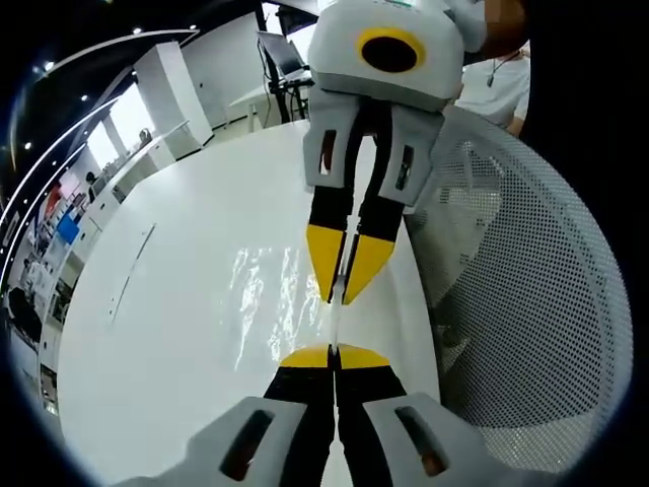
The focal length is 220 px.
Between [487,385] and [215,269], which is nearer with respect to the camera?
[487,385]

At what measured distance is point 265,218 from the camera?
1.138 ft

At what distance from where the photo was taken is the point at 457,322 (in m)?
0.19

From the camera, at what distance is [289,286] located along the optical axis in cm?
25.7

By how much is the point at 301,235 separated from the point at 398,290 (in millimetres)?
155

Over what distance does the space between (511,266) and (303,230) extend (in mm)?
269

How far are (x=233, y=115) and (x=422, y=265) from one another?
16.866 feet

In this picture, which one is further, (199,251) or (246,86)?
(246,86)

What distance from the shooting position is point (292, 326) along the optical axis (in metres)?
0.22

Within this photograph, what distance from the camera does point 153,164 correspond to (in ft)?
6.56

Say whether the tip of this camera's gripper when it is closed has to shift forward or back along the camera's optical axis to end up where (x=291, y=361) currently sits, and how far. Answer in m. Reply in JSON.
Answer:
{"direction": "back", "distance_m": 0.041}

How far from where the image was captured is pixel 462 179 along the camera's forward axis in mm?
206

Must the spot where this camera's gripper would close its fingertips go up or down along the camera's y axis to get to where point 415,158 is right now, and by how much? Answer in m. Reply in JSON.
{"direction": "up", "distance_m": 0.102}

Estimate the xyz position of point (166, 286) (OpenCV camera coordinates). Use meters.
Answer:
(-0.286, 0.076, 0.292)

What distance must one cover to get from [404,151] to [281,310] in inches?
8.15

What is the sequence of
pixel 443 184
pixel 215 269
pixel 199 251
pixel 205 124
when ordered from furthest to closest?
pixel 205 124, pixel 199 251, pixel 215 269, pixel 443 184

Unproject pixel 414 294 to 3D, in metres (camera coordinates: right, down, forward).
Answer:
(0.094, 0.057, 0.220)

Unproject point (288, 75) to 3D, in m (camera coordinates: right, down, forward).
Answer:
(-0.154, -0.633, 0.617)

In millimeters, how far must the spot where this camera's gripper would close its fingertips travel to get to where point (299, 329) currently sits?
109

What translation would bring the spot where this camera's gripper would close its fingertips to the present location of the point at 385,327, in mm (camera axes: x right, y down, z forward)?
(61, 36, 80)

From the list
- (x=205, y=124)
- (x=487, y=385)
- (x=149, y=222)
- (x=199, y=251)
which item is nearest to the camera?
(x=487, y=385)

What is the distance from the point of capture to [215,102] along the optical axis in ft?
11.56

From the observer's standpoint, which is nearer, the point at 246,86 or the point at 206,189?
the point at 206,189

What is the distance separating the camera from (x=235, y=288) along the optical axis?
267 millimetres

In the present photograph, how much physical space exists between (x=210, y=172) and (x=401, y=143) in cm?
59.9

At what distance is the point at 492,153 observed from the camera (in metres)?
0.16

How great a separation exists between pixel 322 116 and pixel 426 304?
0.21 meters
